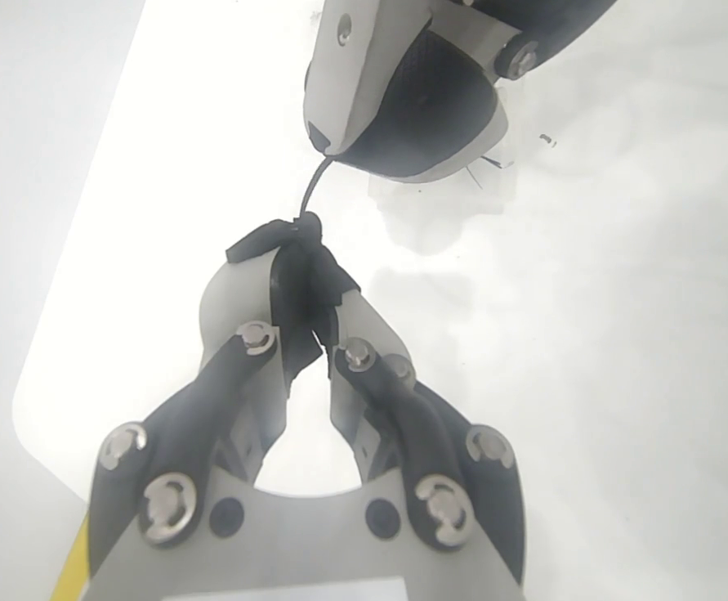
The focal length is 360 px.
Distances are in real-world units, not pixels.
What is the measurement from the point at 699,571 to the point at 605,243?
8.27 inches

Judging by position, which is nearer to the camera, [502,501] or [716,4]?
[502,501]

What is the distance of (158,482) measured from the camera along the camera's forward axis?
2.44 inches

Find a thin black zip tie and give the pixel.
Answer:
[310, 190]

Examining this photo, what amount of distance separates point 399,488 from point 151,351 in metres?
0.35

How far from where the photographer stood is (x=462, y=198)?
0.922ft

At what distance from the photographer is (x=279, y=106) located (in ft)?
0.97

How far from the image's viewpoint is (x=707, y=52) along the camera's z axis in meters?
0.25

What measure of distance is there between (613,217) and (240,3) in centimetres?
35.1

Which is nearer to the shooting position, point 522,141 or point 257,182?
point 522,141

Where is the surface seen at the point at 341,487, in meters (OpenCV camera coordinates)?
(-0.023, 0.150, 0.320)

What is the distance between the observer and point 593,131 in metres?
0.26

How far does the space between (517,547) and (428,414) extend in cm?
2.4

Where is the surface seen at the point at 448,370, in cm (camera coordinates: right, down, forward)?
(5.9, 4.9, 29.6)

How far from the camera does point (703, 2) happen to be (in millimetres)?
246

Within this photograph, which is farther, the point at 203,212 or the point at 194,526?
the point at 203,212

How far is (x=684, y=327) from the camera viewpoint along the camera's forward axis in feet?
0.89

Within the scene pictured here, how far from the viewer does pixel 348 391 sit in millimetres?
91
